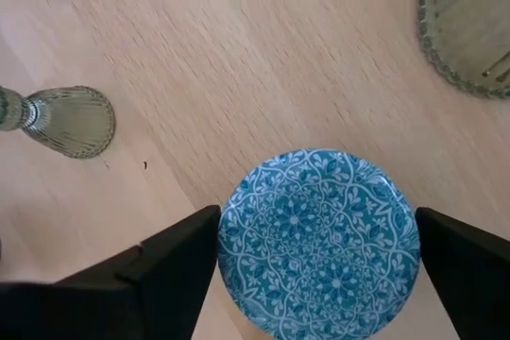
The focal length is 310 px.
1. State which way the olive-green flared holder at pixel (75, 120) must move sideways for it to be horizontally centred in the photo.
right
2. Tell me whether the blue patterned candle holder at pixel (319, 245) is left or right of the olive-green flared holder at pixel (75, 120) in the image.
right
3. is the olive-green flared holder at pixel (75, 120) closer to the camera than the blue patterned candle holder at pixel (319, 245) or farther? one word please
farther
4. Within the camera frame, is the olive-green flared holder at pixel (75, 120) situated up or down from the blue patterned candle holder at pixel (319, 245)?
up
